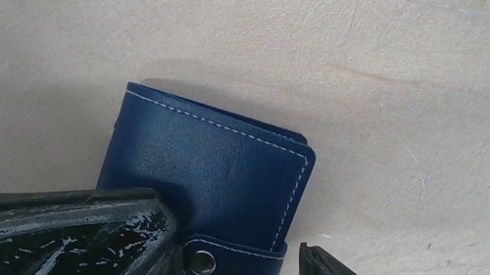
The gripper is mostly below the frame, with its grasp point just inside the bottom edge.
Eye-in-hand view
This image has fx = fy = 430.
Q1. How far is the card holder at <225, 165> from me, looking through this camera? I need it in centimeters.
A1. 15.0 cm

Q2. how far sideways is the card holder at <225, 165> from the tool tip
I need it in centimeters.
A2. Left: 0.5 cm

